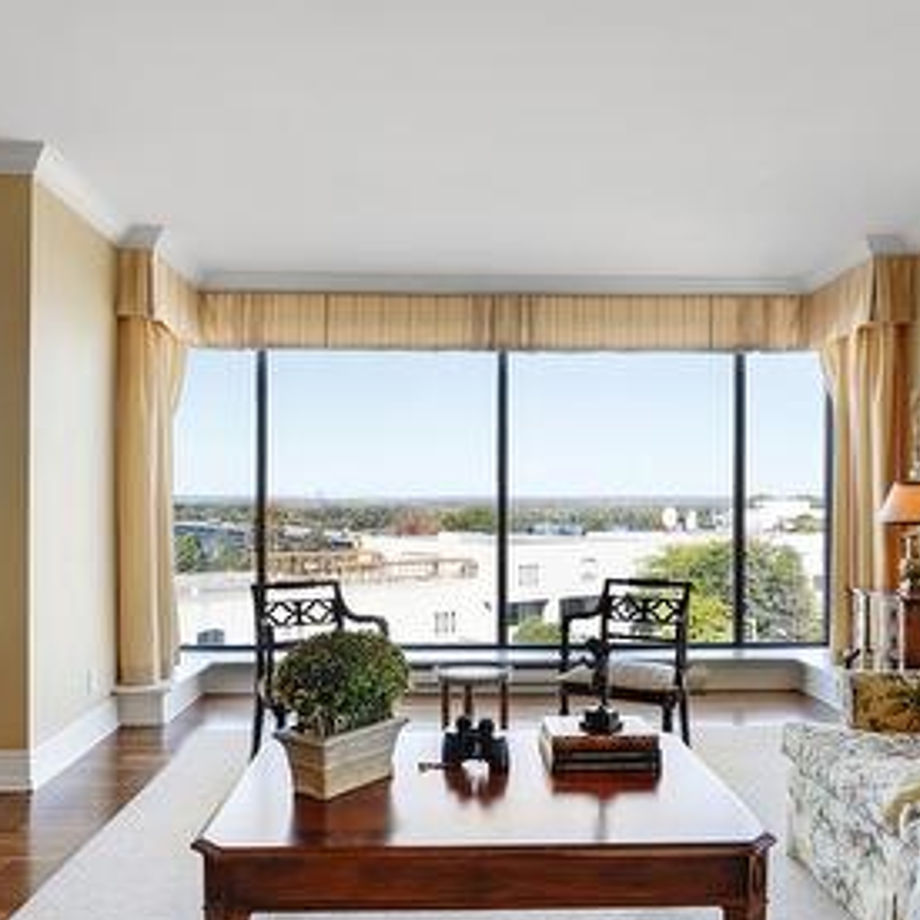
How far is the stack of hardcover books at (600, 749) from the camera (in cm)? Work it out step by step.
Edge pixels: (539, 744), (660, 744)
Real size: about 31.9 cm
Size in the image = 660 - 539 = 121 px
Focal length: about 1010 px
Depth = focal length * real size / size in the image = 1010 * 31.9 / 121 = 266.3 cm
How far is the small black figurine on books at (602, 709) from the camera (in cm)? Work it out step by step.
Edge pixels: (591, 639), (607, 736)
Real size: about 27.0 cm
Size in the image = sqrt((607 - 591)^2 + (736 - 639)^2) = 98 px
Depth = focal length * real size / size in the image = 1010 * 27.0 / 98 = 278.3 cm
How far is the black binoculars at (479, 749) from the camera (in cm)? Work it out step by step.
Edge pixels: (441, 745), (508, 745)
Real size: about 18.2 cm
Size in the image = 508 - 441 = 67 px
Depth = focal length * real size / size in the image = 1010 * 18.2 / 67 = 274.4 cm
